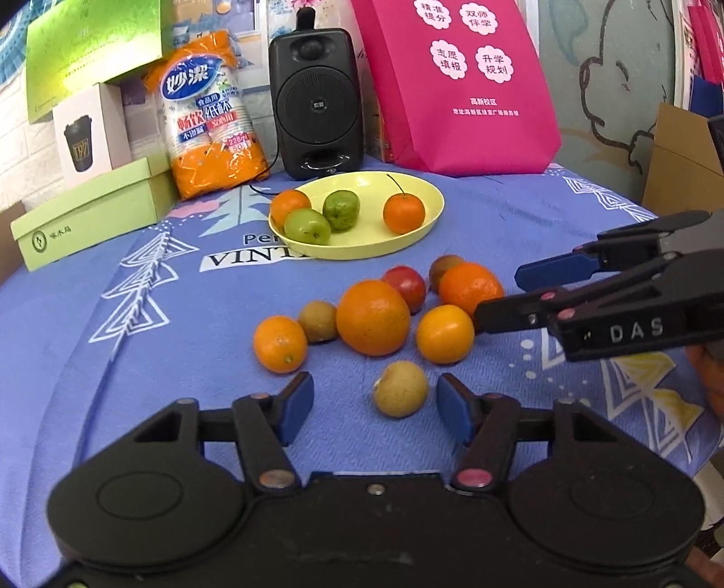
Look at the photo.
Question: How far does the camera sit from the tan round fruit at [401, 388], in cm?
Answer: Estimated at 14.0 cm.

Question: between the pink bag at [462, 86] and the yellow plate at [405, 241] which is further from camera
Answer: The pink bag, by depth.

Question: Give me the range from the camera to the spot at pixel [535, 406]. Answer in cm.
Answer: The spot at pixel [535, 406] sits about 14.1 cm away.

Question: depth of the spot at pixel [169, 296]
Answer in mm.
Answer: Approximately 231 mm.

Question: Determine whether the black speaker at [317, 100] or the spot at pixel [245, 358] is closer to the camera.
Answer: The closer one is the spot at pixel [245, 358].

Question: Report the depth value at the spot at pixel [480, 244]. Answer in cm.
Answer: Looks like 29.2 cm.

